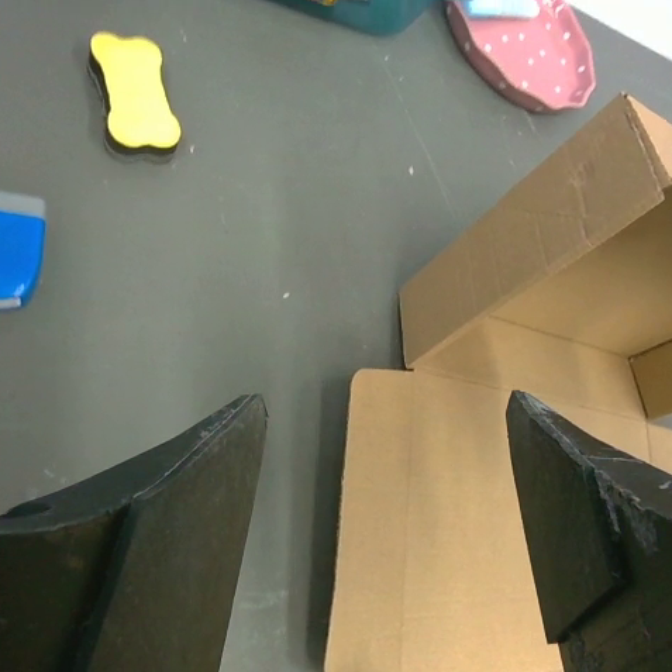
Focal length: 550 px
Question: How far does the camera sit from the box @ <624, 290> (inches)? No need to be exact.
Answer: 15 inches

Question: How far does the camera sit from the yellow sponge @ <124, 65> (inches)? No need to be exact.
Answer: 12 inches

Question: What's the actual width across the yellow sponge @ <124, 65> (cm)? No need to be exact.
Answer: 3 centimetres

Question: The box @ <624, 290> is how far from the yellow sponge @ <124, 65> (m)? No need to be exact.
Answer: 0.35 metres

